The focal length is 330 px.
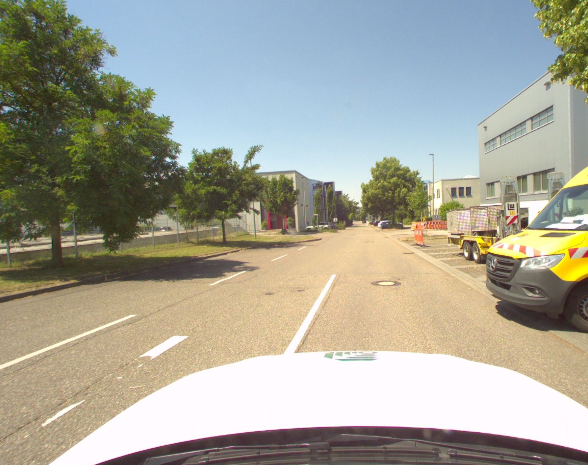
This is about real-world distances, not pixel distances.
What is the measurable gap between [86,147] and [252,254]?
990cm

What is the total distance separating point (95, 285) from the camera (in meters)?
9.85

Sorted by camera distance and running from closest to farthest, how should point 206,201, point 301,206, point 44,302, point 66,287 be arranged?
point 44,302 < point 66,287 < point 206,201 < point 301,206

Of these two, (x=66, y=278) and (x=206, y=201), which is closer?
(x=66, y=278)

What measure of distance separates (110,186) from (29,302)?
3.66 metres

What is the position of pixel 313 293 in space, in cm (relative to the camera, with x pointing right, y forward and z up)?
(49, 761, -138)

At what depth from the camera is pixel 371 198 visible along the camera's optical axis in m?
51.8

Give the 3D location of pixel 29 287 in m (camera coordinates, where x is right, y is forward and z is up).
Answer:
(-6.25, 9.13, -1.31)

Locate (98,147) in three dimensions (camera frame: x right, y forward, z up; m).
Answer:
(-5.58, 10.65, 2.46)

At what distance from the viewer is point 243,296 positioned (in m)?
7.63

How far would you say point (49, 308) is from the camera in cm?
719

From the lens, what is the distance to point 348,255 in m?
16.2

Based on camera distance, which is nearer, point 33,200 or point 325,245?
point 33,200

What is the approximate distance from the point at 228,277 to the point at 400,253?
930cm

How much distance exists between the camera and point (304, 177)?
6011 centimetres

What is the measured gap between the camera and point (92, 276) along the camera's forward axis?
1085 cm

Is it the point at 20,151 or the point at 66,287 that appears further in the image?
the point at 20,151

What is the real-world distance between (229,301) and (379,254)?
10.9 metres

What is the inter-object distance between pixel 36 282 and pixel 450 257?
13.4 m

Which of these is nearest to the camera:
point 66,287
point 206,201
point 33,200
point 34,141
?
point 66,287

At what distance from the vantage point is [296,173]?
2079 inches

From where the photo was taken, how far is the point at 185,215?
76.5 feet

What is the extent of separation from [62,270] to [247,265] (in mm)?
5773
